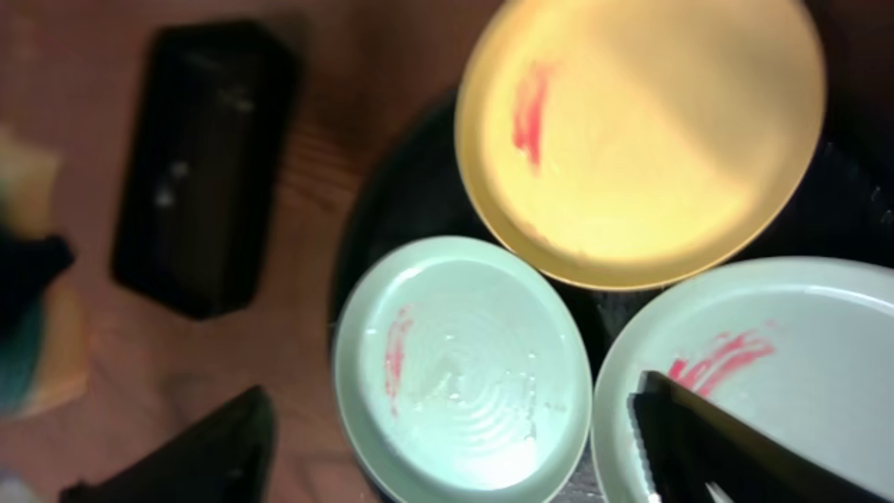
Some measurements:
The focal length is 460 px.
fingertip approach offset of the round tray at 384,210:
25.6 centimeters
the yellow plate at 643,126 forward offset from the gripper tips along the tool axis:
18.5 centimeters
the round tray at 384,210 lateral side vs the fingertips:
Left
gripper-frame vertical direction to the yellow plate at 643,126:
Up
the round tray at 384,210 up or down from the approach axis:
Down
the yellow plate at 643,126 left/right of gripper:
Right
